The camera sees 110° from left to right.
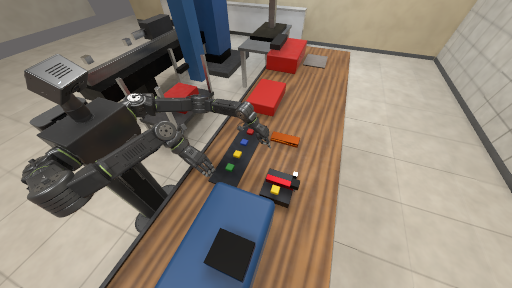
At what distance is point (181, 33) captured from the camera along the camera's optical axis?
8.193 feet

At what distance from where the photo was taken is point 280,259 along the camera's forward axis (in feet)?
2.42

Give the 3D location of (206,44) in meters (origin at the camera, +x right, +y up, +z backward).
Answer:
(-0.965, 1.941, -3.506)

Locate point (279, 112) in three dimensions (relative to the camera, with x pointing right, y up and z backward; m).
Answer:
(0.178, 0.239, -1.362)

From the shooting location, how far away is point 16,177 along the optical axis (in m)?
2.04

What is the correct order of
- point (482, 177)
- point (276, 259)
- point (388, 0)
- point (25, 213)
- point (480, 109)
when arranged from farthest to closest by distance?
point (388, 0)
point (480, 109)
point (482, 177)
point (25, 213)
point (276, 259)

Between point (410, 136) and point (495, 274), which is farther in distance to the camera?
point (410, 136)

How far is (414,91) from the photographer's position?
10.274 ft

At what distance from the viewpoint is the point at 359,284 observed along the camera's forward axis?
1.39 meters

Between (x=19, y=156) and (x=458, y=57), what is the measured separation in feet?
22.43

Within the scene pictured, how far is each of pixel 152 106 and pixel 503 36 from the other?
14.477ft

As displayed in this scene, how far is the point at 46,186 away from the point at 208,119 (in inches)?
90.66

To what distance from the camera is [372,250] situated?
154.2cm

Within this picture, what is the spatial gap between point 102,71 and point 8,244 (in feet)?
6.16

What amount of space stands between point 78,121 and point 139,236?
0.53 meters

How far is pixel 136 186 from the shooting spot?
47.72 inches

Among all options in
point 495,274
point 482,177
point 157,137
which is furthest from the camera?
point 482,177

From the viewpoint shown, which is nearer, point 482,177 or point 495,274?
point 495,274

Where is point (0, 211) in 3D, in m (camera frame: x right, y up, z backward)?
(-2.536, -0.670, -1.785)

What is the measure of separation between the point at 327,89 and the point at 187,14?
2073mm

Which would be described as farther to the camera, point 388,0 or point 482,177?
point 388,0

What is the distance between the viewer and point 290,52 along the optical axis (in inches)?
67.74

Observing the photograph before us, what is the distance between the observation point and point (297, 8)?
401.7cm
